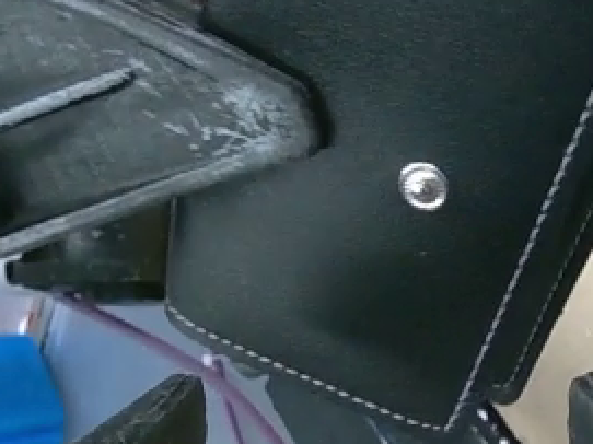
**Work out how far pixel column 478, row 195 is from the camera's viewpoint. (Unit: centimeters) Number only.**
14.9

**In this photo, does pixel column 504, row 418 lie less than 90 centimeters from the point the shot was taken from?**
Yes

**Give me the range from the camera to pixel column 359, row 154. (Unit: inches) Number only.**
6.1

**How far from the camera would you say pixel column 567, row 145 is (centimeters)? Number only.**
13.8

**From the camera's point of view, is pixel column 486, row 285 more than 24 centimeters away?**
No

